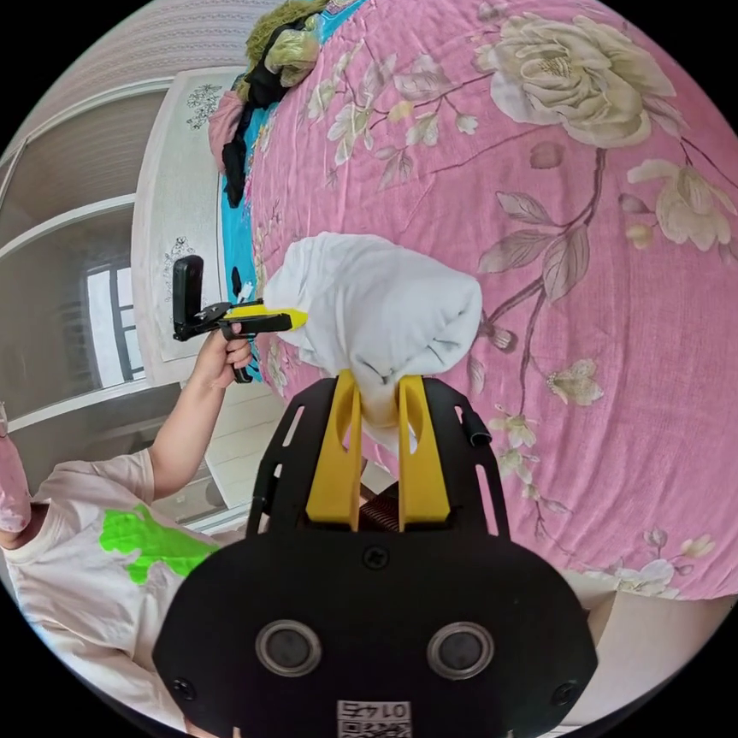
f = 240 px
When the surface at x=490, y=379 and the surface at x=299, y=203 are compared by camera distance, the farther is the surface at x=299, y=203.
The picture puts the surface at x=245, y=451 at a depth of 139.0 cm.
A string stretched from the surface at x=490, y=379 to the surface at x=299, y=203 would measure 41.2 cm.
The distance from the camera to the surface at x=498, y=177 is 13.0 cm.
